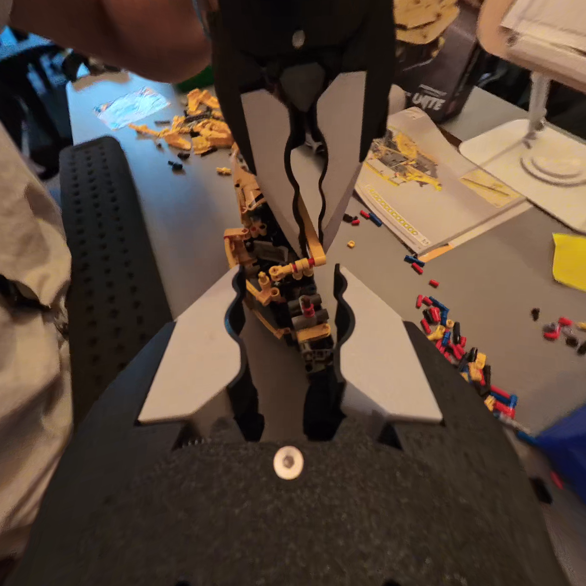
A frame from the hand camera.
depth of the open instruction booklet @ (428, 190)
Use centimeters. A rough figure will do.
=> 36 centimetres
Tell me how far into the scene the yellow note @ (571, 260) sits, measured from the camera. Use centimeters. A rough figure will do.
=> 29 centimetres
What's the distance to the black perforated mat @ (104, 237) from the camera position, in centimeters? A rough figure will do.
=> 32 centimetres
What's the depth to the model @ (305, 320), in centimeters? A rough figure will do.
=> 16 centimetres
The open instruction booklet @ (428, 190) is how far from the surface at (413, 109), in centimeters? A rough figure will do.
=> 17 centimetres
Am I right that the surface at (35, 199) is closer to the camera than the surface at (172, 161), or not?
=> yes
Please tell me the depth of the surface at (500, 583) as seen from the camera. Use centimeters. A rough figure will do.
=> 4 centimetres
